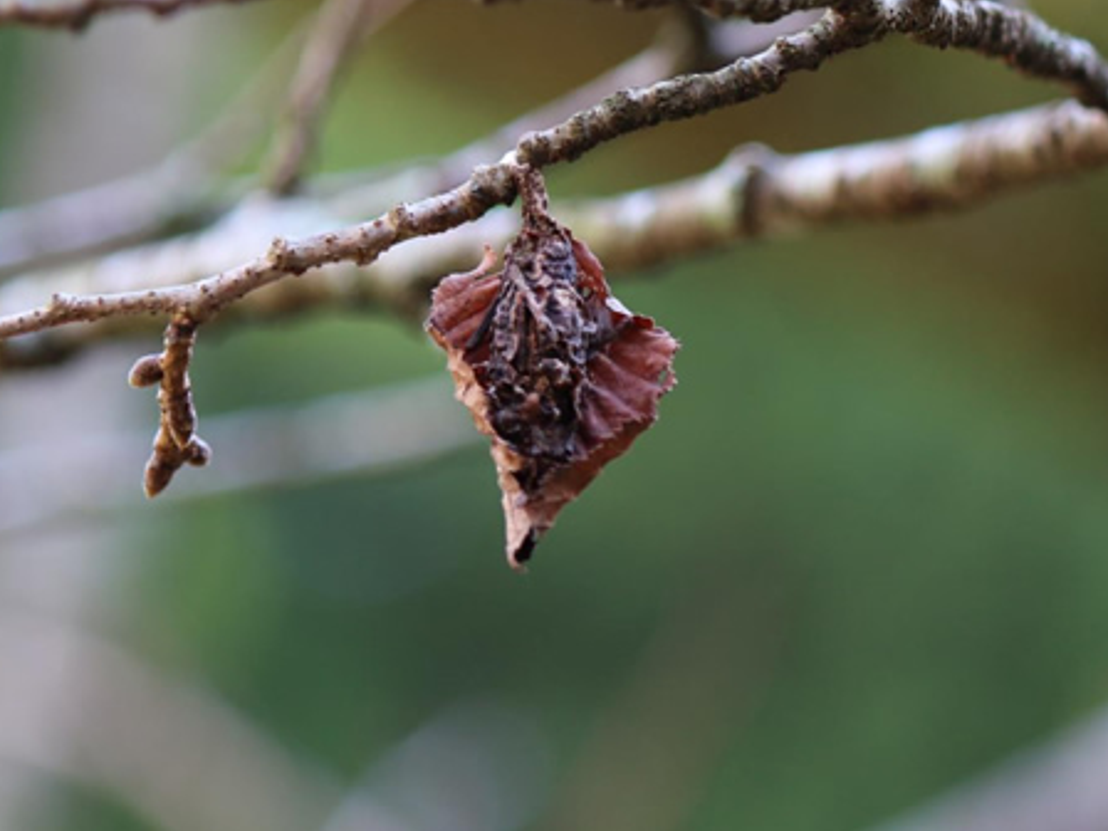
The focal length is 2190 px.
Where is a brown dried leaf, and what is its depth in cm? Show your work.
Pixel: (547, 369)
Opposite edges: (528, 171), (532, 552)
Size in the image = √((532 - 528)² + (552 - 171)²) = 381 px
Real size ≈ 4.0 cm
Distance from the camera = focal length · real size / size in the image = 2190 · 4.0 / 381 = 23.0 cm
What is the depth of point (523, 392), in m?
0.23
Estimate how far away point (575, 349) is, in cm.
22.9
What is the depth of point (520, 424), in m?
0.23
